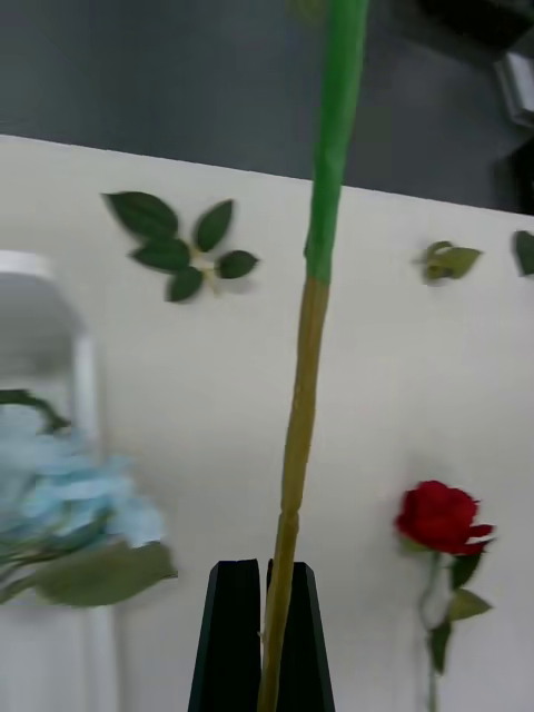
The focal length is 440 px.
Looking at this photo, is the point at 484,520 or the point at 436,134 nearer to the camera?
the point at 484,520

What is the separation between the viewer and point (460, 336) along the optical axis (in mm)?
588

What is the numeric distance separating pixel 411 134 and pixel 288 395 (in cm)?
191.3

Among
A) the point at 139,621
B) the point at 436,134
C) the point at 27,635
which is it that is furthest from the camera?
the point at 436,134

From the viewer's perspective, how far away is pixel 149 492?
14.32 inches

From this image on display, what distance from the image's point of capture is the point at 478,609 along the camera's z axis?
0.44 m

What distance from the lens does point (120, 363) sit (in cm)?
38.0

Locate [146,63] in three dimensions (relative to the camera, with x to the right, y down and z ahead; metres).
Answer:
(-0.394, -0.976, 1.438)

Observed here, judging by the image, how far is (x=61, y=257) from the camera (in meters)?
0.38

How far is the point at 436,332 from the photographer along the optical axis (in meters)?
0.57

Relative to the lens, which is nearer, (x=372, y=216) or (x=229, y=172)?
(x=229, y=172)

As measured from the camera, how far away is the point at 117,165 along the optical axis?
1.399ft

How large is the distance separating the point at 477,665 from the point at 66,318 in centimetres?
54.3

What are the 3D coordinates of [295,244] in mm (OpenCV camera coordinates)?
(35, -129, 501)

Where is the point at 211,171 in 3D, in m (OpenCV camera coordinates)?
(-0.057, -0.201, 0.474)

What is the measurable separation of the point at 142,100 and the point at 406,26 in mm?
1543

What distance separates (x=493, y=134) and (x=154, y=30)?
173.5cm

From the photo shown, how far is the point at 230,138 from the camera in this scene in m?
1.52

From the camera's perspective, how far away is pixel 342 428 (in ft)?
1.53

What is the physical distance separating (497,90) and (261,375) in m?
2.76

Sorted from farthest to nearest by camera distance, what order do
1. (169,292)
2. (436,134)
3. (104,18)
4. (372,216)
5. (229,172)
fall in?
(436,134) → (104,18) → (372,216) → (229,172) → (169,292)

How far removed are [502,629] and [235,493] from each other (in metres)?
0.37

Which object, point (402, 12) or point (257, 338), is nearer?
point (257, 338)
